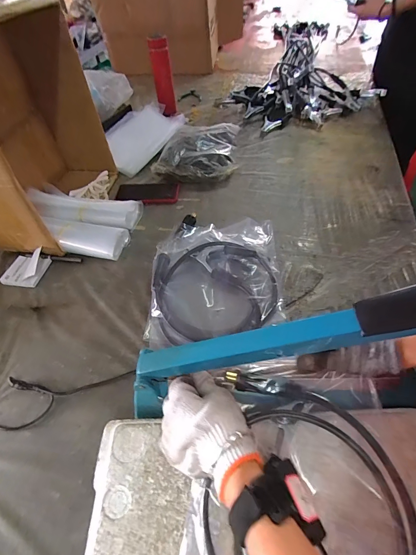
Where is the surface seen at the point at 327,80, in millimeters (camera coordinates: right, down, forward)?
(468, -770, 1205)

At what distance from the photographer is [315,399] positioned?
14.49 inches

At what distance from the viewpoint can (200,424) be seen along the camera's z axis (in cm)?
30.4

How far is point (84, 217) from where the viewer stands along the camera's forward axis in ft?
2.332

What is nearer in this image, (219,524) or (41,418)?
(219,524)

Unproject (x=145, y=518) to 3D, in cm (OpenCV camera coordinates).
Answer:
(-6.8, 26.2, 33.0)

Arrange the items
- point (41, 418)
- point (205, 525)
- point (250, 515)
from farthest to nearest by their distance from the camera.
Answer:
point (41, 418) → point (205, 525) → point (250, 515)

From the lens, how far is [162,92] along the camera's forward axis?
3.787 ft

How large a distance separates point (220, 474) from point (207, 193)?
678 mm

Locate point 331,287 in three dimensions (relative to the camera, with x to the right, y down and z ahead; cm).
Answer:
(23.6, 1.9, 58.4)

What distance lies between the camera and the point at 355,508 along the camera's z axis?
0.310 m

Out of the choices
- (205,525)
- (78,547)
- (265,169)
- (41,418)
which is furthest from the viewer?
(265,169)

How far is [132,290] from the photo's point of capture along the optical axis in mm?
616

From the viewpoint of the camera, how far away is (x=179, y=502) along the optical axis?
33.8cm

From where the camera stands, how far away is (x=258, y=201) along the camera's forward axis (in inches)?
30.68

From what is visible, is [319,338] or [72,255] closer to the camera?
[319,338]

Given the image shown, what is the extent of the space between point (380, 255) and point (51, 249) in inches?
27.55

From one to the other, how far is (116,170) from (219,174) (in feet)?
0.998

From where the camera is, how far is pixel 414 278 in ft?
1.917

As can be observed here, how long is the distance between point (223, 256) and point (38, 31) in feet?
1.946

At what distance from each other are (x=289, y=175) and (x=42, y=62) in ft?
2.115

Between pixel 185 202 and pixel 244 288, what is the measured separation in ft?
1.138

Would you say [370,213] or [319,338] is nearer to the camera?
[319,338]
